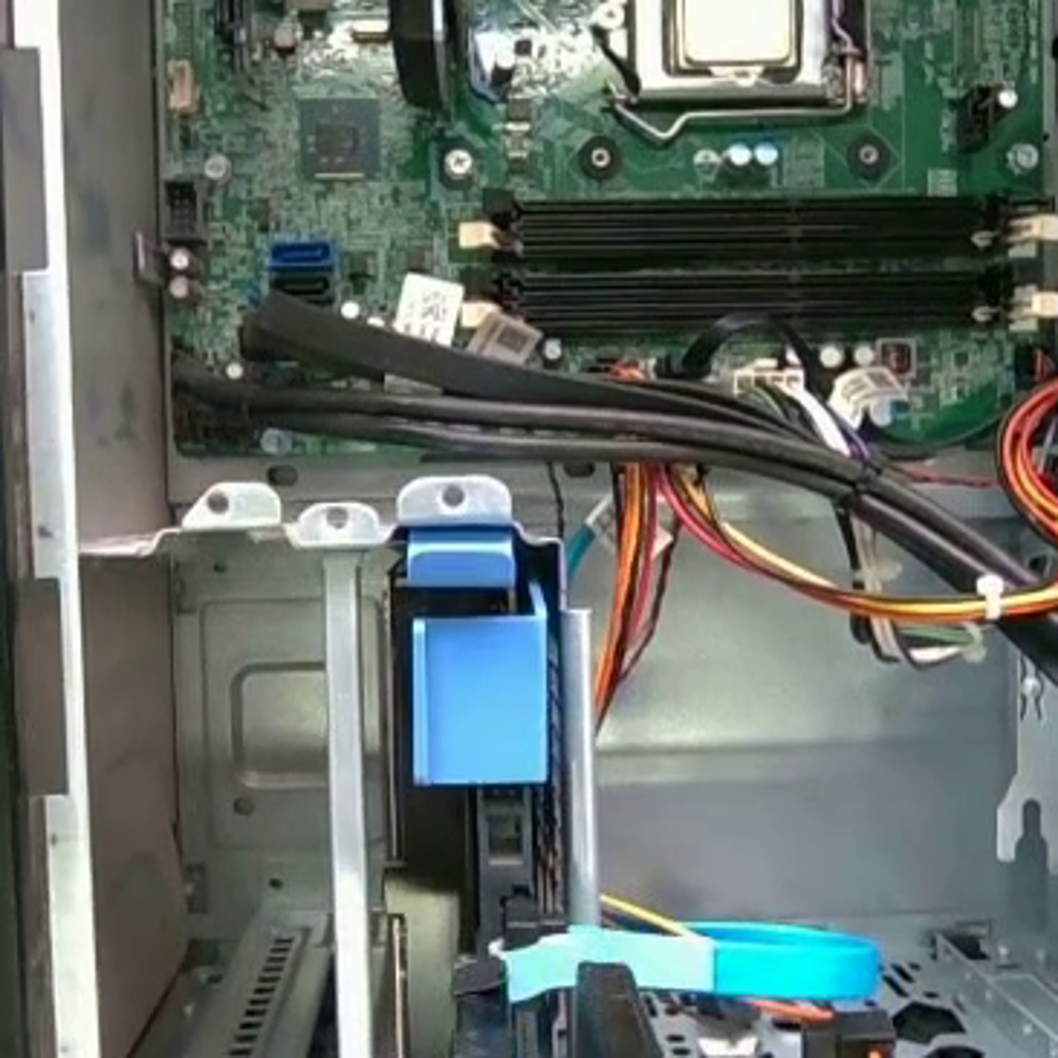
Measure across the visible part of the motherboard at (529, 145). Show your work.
True span ≈ 24.7 cm
Edge pixels: (160, 145), (1044, 145)
Apparent span = 1044 − 160 = 884 px
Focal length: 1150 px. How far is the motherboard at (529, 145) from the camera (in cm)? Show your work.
Distance from the camera = focal length × true span ÷ apparent span = 1150 × 24.7 ÷ 884 = 32.1 cm
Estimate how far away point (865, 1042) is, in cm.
19.6
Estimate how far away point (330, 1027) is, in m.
0.266
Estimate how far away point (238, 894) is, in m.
0.332
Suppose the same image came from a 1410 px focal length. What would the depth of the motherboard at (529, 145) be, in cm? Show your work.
Distance from the camera = focal length × true span ÷ apparent span = 1410 × 24.7 ÷ 884 = 39.4 cm
